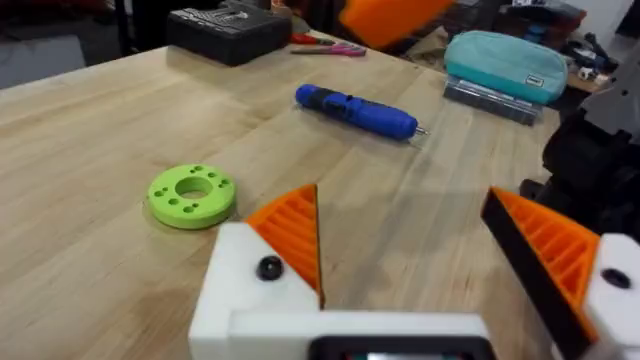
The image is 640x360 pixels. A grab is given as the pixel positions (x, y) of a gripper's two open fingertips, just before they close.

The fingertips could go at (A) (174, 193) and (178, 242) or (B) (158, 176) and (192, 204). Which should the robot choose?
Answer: B

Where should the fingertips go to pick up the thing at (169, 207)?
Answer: [[151, 239], [198, 196]]

